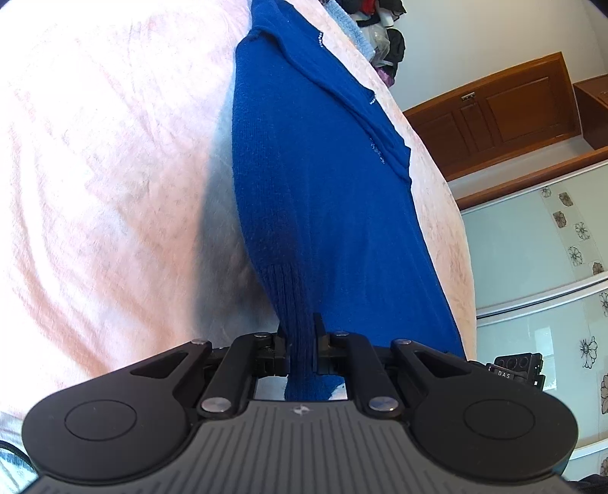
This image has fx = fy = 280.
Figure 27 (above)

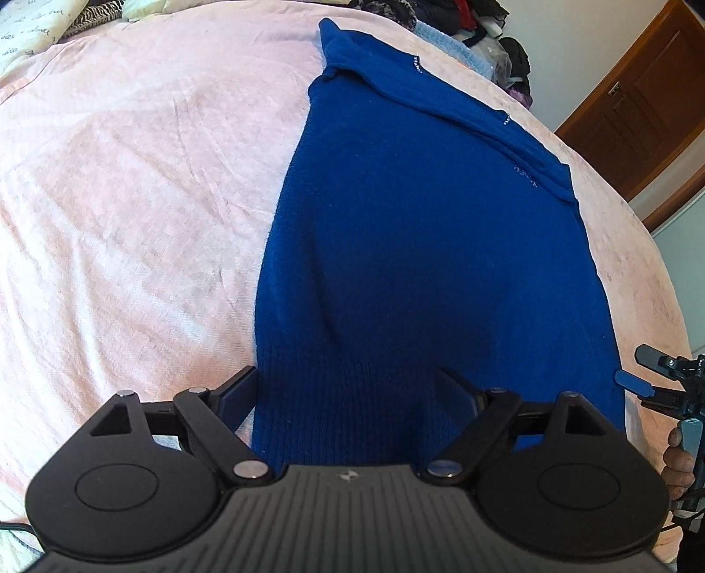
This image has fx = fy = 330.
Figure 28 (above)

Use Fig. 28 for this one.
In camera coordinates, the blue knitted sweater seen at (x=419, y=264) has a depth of 216 millimetres.
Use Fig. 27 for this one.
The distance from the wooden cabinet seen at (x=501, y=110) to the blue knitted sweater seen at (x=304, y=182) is 2754 millimetres.
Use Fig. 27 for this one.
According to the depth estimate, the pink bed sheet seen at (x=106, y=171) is 132 millimetres from the camera.
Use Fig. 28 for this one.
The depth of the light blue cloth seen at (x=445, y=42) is 748 millimetres.
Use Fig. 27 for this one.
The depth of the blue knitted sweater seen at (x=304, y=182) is 255 millimetres.
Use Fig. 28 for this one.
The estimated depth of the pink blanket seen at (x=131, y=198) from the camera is 159 millimetres.
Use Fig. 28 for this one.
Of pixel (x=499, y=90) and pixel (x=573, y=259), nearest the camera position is pixel (x=573, y=259).
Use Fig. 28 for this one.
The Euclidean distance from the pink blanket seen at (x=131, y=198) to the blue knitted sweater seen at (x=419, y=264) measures 187 millimetres.
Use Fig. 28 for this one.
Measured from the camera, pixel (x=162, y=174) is 175 millimetres away.
